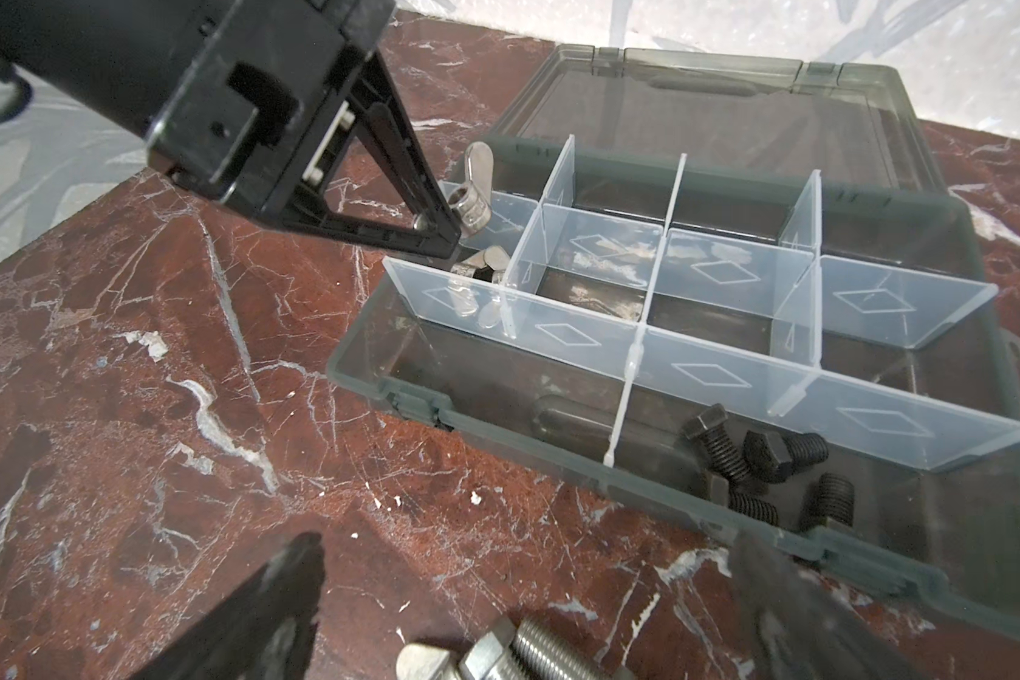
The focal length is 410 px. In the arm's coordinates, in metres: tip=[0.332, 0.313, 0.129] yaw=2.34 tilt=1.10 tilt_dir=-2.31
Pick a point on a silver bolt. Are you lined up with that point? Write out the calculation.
Silver bolt: at (547, 653)
Spot straight below the gripper: (550, 596)
Offset right in the image: about 0.000 m
Offset up in the image: about -0.019 m
Image right, in the arm's axes = (cos(yaw), sin(yaw)) = (cos(2.34), sin(2.34)) = (-0.696, 0.718)
Image up, in the arm's axes = (-sin(yaw), cos(yaw)) = (-0.718, -0.696)
Move = offset right * image right + offset up * image up = 0.000 * (-0.696, 0.718) + (-0.019) * (-0.718, -0.696) = (0.014, 0.013) m
New position = tip + move = (0.332, 0.313) + (0.014, 0.013) = (0.346, 0.326) m
Distance to move = sqrt(0.014^2 + 0.013^2) = 0.019 m
Lined up (within 0.02 m)? 0.019 < 0.02, so yes
